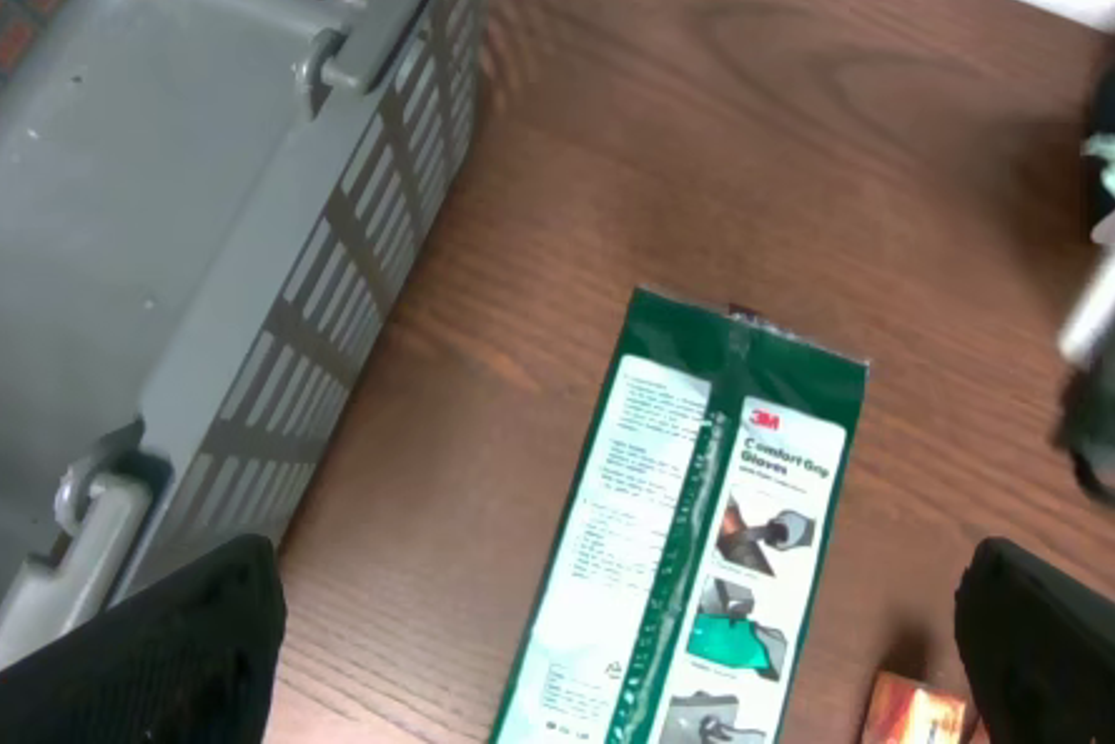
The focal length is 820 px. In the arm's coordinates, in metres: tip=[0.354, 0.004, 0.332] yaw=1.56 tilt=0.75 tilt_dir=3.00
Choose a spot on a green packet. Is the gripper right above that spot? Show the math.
Green packet: pixel (662, 645)
Going straight down, the gripper lands at: (535, 542)
Error right in the image ≈ 0.065 m
Error up in the image ≈ -0.048 m
Image right, in the arm's axes = (cos(yaw), sin(yaw)) = (cos(1.56), sin(1.56)) = (0.011, 1.000)
Image up, in the arm's axes = (-sin(yaw), cos(yaw)) = (-1.000, 0.011)
Move = error right * image right + error up * image up = 0.065 * (0.011, 1.000) + (-0.048) * (-1.000, 0.011) = (0.049, 0.064) m
New position = tip + move = (0.354, 0.004) + (0.049, 0.064) = (0.403, 0.068) m
Distance to move = sqrt(0.049^2 + 0.064^2) = 0.081 m
Lined up (within 0.02 m)? 0.081 >= 0.02, so no
